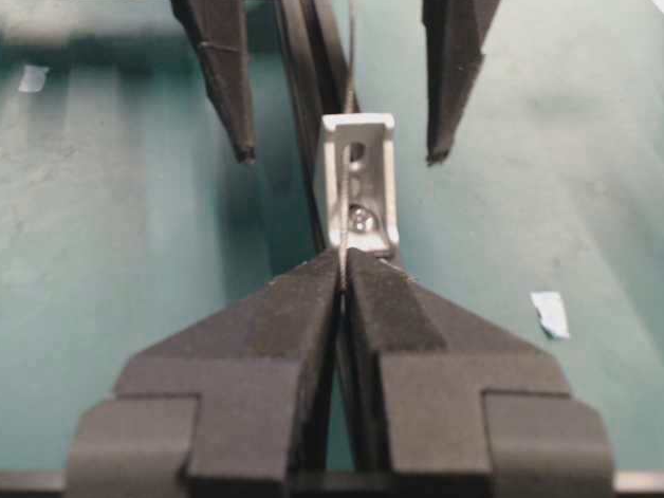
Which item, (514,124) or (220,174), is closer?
(220,174)

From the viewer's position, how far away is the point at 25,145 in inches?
9.69

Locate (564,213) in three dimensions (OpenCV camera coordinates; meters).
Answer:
(0.088, -0.014, 0.256)

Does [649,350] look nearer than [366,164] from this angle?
Yes

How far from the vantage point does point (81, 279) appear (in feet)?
0.693

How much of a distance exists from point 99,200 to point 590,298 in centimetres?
17.2

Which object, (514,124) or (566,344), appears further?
(514,124)

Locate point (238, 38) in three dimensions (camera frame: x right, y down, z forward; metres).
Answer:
(-0.023, -0.051, 0.162)

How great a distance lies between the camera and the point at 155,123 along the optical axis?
262mm

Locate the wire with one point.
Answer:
(345,221)

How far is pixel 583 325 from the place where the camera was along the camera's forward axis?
108 mm

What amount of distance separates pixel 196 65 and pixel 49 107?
2.51 inches

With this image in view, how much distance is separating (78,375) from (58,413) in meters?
0.074

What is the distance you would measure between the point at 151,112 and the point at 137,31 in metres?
0.058

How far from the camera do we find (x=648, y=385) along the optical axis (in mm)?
89

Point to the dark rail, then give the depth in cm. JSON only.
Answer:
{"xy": [310, 89], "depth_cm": 22.9}

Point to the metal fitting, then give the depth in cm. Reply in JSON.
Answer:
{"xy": [360, 181], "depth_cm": 19.1}

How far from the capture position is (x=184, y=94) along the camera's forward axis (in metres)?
0.275

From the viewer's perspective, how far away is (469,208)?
25.3cm

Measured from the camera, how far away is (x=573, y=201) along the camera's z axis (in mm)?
261
